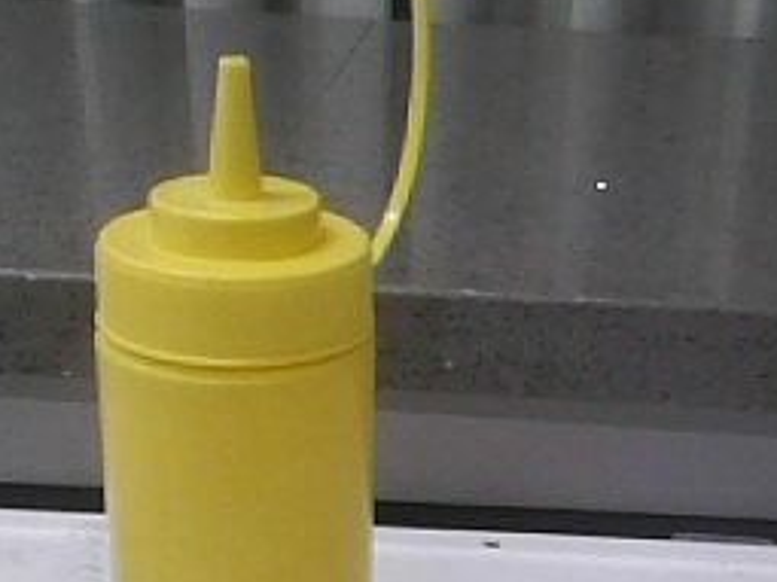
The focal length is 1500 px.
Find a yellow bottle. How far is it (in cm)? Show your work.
Location: (236, 284)
Opposite edges: (101, 395), (374, 424)
Span in pixels = √((374 - 101)² + (424 - 395)²) = 275 px
True span ≈ 6.0 cm
Depth = focal length × true span / span in pixels = 1500 × 6.0 / 275 = 32.7 cm
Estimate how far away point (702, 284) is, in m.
0.543
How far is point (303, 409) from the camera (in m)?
0.321
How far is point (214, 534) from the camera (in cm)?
32.9
